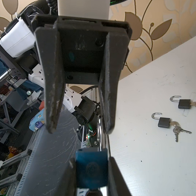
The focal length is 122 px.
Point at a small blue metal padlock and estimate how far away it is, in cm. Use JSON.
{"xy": [91, 168], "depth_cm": 8.2}
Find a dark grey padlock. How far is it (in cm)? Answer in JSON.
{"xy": [164, 122], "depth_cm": 37.6}
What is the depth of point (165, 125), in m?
0.368
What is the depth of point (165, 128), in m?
0.375
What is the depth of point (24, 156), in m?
0.723
